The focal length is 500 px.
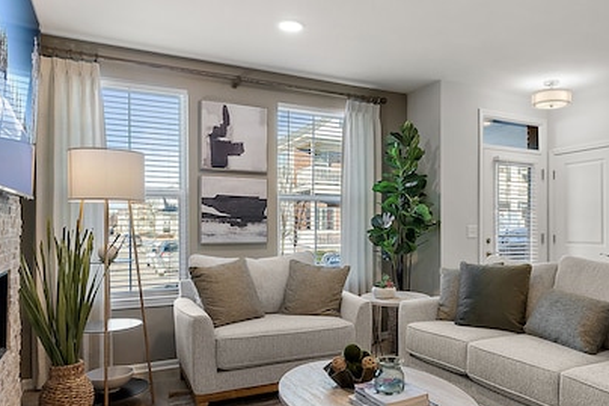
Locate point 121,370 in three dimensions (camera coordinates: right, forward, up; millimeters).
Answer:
(-1180, 3458, -1099)

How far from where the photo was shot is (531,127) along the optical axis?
5.24 metres

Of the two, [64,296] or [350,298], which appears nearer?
[64,296]

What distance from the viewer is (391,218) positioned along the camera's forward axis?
182 inches

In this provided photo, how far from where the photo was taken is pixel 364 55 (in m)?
4.11

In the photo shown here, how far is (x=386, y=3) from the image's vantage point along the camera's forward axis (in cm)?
313

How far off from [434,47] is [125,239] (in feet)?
9.36

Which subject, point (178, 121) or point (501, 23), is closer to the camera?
point (501, 23)

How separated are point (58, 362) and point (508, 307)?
261 centimetres

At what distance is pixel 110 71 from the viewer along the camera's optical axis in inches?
163

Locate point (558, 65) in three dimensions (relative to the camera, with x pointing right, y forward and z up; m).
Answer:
(2.21, 4.14, 1.19)

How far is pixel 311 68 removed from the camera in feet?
14.9

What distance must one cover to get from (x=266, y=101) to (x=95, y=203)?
1.65 metres

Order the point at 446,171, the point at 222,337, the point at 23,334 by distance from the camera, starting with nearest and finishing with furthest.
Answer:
the point at 222,337, the point at 23,334, the point at 446,171

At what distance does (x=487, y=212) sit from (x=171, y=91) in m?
3.14

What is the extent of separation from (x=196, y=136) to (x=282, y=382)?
2550 millimetres

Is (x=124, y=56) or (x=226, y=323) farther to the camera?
(x=124, y=56)

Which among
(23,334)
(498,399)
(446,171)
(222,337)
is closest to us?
(498,399)

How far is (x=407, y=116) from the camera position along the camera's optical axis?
17.2 feet

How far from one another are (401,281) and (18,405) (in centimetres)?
324

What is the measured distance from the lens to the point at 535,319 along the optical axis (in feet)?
9.34

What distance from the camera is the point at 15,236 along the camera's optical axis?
2.56 metres

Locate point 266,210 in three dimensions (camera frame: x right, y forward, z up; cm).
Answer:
(-32, 454, -7)
